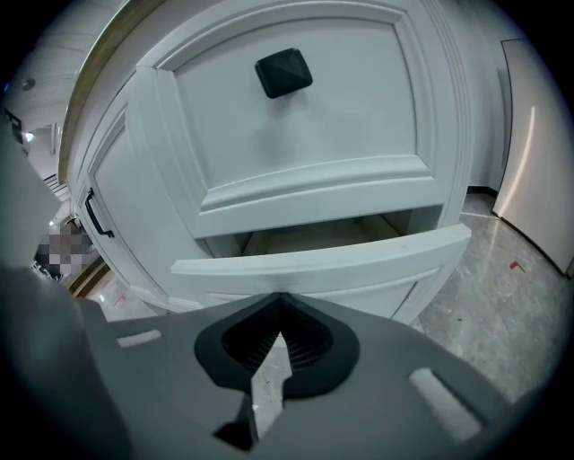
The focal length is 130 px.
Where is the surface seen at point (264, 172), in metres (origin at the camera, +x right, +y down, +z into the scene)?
(-0.019, -0.046, 0.111)

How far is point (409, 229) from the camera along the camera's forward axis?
6.51 inches

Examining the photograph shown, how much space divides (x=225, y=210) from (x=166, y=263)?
0.206 meters

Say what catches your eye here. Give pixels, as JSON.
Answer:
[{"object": "black handle", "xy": [93, 216]}, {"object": "black knob", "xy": [283, 73]}]

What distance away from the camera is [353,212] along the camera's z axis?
0.367 feet

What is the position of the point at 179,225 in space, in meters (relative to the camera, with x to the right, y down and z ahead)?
(-0.137, -0.001, 0.149)

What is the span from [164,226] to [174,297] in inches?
10.16

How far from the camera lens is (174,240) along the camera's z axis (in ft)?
0.546

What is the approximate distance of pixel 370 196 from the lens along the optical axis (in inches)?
4.04

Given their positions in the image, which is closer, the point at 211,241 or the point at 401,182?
the point at 401,182

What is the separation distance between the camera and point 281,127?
0.091 metres

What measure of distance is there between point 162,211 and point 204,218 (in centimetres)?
7.7

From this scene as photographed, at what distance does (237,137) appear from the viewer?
9.7 cm

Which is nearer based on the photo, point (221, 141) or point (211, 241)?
point (221, 141)

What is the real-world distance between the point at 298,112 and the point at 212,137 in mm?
75

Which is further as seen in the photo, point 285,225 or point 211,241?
point 211,241

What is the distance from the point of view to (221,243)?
0.189m

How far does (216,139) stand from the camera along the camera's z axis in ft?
0.321
